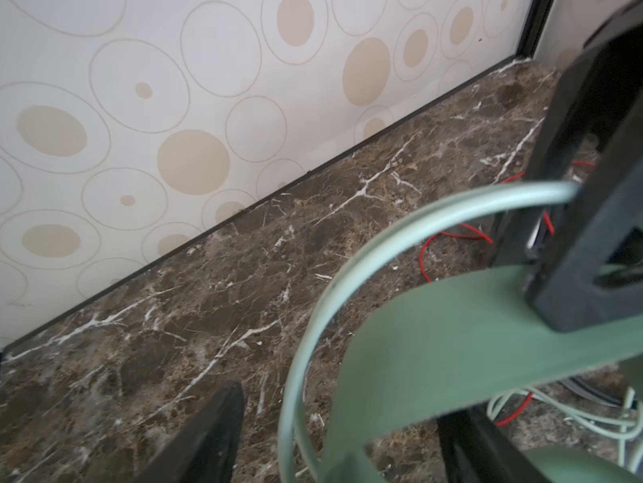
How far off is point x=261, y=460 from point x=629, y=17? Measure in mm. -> 391 mm
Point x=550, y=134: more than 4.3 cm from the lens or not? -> Yes
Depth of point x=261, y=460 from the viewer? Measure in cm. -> 29.3 cm
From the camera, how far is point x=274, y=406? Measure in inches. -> 12.5 in
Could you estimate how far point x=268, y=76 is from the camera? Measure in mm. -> 417 mm
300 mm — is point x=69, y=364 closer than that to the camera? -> No
